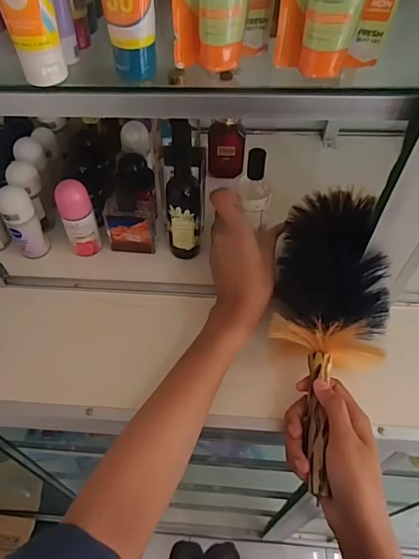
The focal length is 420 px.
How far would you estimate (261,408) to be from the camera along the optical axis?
1.377 ft

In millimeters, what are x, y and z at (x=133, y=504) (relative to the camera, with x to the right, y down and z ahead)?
(-61, 177, 327)

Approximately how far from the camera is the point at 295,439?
14.95 inches

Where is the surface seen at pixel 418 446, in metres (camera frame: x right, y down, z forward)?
(0.397, 0.319, 0.824)

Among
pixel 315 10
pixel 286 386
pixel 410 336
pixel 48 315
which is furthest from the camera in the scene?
pixel 410 336

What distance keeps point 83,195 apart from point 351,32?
0.316 meters

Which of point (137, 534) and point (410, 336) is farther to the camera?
point (410, 336)

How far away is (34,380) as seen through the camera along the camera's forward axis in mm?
516

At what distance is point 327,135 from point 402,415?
483mm

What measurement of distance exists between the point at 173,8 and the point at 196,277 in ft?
1.054

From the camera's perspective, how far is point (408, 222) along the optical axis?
0.384 m

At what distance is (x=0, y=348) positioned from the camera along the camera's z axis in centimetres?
49.8

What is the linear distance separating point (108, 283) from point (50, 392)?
15.8cm

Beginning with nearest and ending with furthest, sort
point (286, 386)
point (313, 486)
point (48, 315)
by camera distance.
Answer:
point (313, 486)
point (286, 386)
point (48, 315)

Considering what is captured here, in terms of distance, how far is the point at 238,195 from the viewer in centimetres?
47.1

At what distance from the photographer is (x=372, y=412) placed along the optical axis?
74.0 cm

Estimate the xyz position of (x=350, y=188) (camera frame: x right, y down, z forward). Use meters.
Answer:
(0.148, -0.096, 0.449)

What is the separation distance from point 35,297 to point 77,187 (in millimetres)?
153

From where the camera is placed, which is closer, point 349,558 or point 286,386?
point 349,558

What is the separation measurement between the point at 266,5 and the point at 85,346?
0.428 metres

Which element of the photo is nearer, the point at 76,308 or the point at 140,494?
the point at 140,494

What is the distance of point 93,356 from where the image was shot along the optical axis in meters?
0.548

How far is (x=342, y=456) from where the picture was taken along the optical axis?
1.139ft
